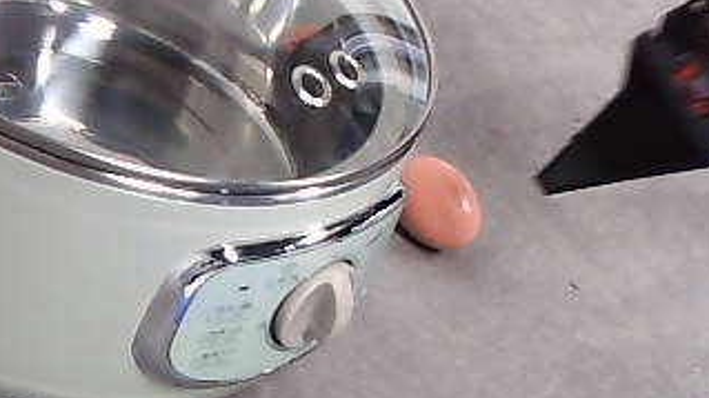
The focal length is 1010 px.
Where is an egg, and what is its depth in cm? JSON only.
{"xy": [443, 216], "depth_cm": 55.5}
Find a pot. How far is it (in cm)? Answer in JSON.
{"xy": [81, 110], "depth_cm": 46.8}
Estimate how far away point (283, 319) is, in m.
0.362
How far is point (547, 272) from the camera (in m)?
0.599
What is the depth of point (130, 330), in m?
0.344
